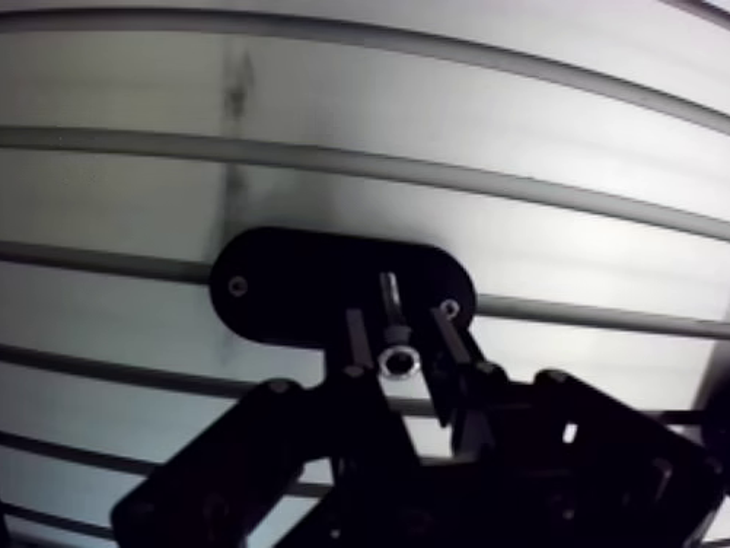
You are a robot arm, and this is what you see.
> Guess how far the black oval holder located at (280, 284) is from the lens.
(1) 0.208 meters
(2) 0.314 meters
(1) 0.208 meters
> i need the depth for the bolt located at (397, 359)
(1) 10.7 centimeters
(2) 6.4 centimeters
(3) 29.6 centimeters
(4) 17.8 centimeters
(4) 17.8 centimeters
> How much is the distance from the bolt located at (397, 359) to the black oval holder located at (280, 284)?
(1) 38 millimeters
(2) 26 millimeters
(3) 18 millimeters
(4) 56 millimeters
(4) 56 millimeters
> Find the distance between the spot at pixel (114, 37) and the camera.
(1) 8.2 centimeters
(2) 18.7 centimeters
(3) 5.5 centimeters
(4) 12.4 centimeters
(2) 18.7 centimeters
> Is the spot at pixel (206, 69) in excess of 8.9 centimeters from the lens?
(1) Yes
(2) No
(1) Yes
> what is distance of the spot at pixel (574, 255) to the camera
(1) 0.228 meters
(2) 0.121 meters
(1) 0.228 meters
